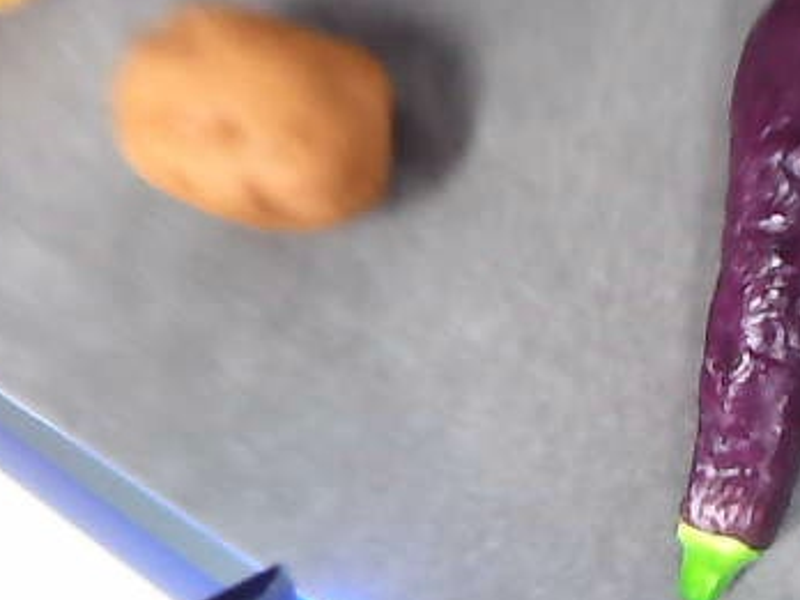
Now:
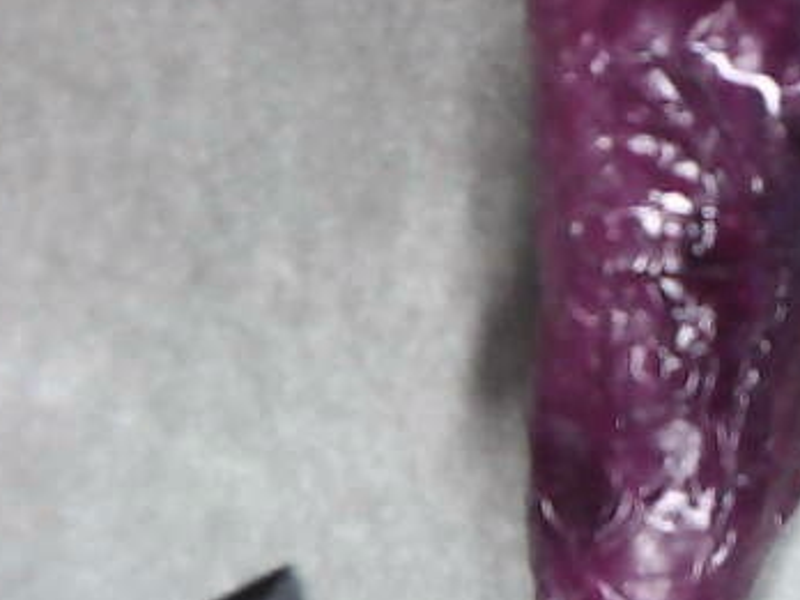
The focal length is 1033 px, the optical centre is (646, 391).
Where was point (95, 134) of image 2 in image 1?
[528, 208]
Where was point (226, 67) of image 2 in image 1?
[594, 181]
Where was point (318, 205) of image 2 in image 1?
[623, 247]
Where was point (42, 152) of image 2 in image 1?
[502, 215]
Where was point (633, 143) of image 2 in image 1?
[763, 196]
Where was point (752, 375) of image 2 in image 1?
out of view
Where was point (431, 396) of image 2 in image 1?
[661, 347]
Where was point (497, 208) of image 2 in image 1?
[708, 252]
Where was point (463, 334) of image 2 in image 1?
[682, 315]
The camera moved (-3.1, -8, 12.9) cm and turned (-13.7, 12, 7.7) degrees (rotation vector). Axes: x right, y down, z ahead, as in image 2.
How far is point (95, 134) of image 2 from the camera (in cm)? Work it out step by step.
Match in image 1: (528, 208)
Lens distortion: small
Corrected for the turn = (528, 208) rotated by (13.7, -12, -7.7) degrees = (236, -45)
Parallax in y = -45 − 134 = -179 px
Pixels from centre = -45 − 391 = -436 px
Depth = (focal length × move down − pixels from centre × move ahead) / parallax = (1033 × (-8) − (-436) × 12.9) / (-179) = (-8264 − (-5624.4)) / (-179) = -2639.6 / (-179) = 14.7 cm
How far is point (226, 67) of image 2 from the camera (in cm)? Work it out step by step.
Match in image 1: (594, 181)
Lens distortion: small
Corrected for the turn = (594, 181) rotated by (13.7, -12, -7.7) degrees = (307, -83)
Parallax in y = -83 − 67 = -150 px
Pixels from centre = -83 − 391 = -474 px
Depth = (focal length × move down − pixels from centre × move ahead) / parallax = (1033 × (-8) − (-474) × 12.9) / (-150) = (-8264 − (-6114.6)) / (-150) = -2149.4 / (-150) = 14.3 cm
